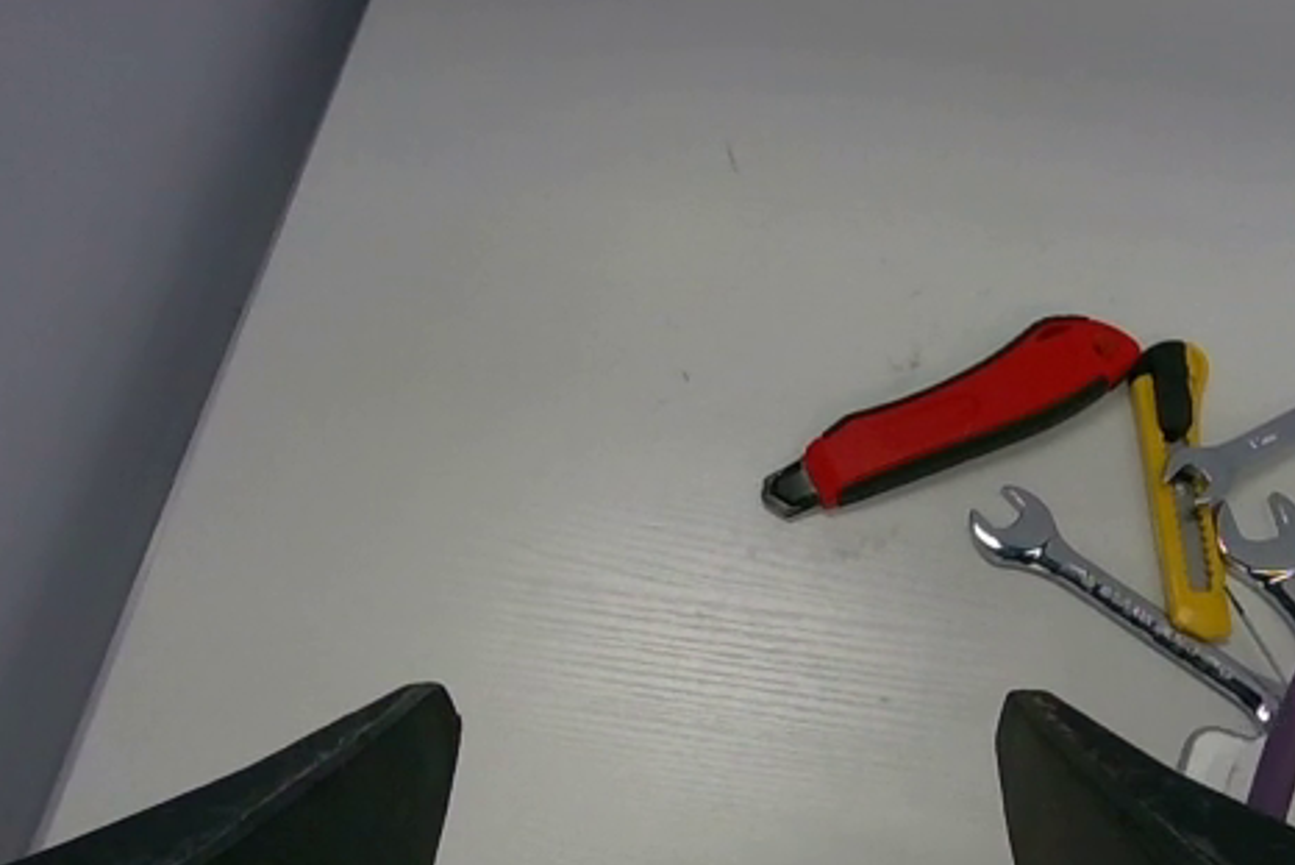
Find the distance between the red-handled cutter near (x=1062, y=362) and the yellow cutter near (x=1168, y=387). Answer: ~45 millimeters
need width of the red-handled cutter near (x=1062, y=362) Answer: ~31 millimeters
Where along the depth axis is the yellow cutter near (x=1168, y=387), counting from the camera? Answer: ~432 millimeters
